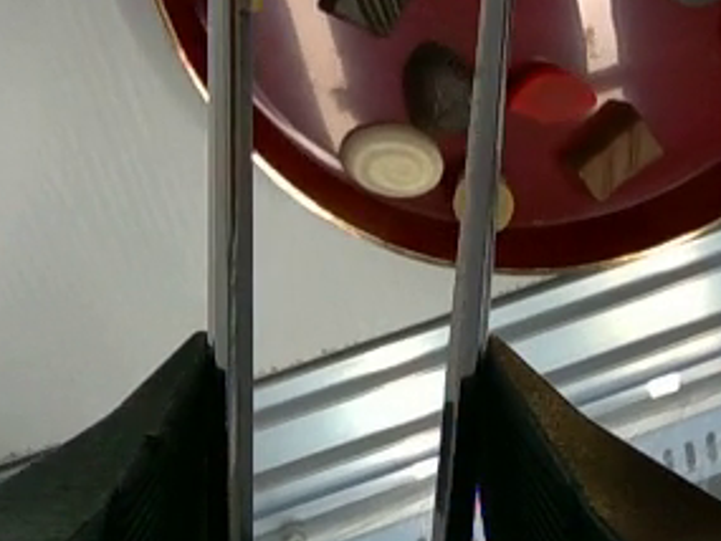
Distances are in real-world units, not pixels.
From pixel (712,97) to pixel (120,44) it is 22.9 cm.
Pixel (416,49) sits 36.1 cm from the camera.
A string stretched from pixel (583,41) to pixel (416,49) would measure 6.5 cm.
Pixel (712,97) appears at a camera distance of 39.1 cm.
